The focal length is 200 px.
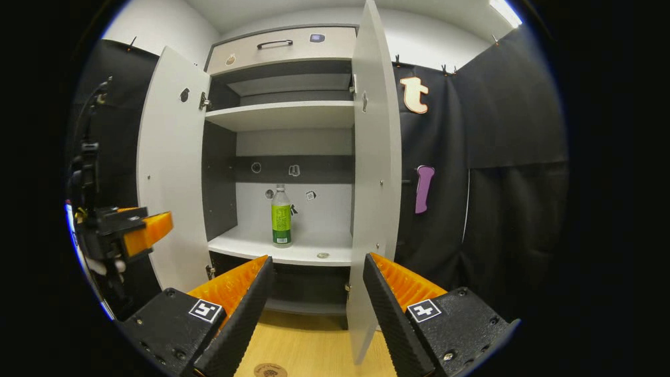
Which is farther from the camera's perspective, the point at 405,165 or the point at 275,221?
the point at 405,165

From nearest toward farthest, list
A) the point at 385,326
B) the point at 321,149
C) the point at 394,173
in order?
the point at 385,326
the point at 394,173
the point at 321,149

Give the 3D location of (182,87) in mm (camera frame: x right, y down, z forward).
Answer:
(-397, -313, 339)

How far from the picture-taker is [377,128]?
0.286 meters

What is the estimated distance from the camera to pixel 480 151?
86.9 centimetres

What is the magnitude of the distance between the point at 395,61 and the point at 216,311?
1.337m

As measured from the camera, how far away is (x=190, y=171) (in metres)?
0.460

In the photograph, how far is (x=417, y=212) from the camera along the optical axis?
3.320ft

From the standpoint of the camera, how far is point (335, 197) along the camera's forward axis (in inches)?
30.84

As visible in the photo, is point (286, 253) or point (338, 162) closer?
point (286, 253)

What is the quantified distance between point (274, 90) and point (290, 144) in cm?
27.4

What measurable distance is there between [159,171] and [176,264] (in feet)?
0.912

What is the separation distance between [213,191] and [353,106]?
539mm

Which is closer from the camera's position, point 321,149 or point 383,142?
point 383,142

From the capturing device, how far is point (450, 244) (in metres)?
1.014

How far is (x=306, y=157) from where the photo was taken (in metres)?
0.769

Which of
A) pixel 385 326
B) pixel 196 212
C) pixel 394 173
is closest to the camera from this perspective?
pixel 385 326

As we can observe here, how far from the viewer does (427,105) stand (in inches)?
37.35

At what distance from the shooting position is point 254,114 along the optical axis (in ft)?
1.717

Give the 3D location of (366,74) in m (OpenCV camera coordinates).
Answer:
(0.066, -0.244, 0.316)

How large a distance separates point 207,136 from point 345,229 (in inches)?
25.61

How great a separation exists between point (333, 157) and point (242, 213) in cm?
46.0

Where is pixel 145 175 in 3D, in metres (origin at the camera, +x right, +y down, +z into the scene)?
(-0.401, -0.034, 0.276)
